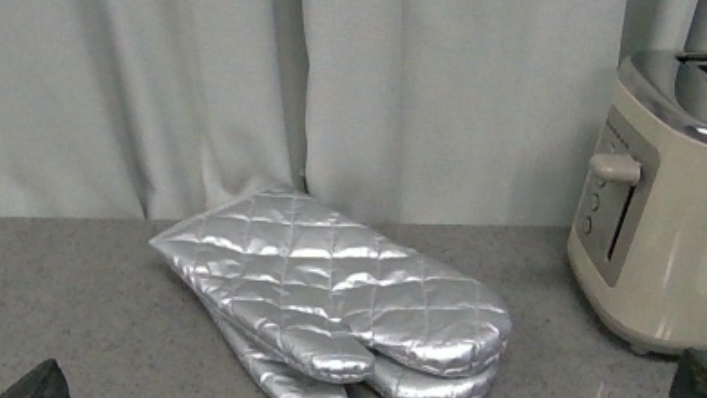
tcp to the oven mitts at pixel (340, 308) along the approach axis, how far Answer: 35.5 cm along the approach axis.
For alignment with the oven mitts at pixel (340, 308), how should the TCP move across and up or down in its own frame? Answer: You'd move 2.5 cm to the right and 23.8 cm down.
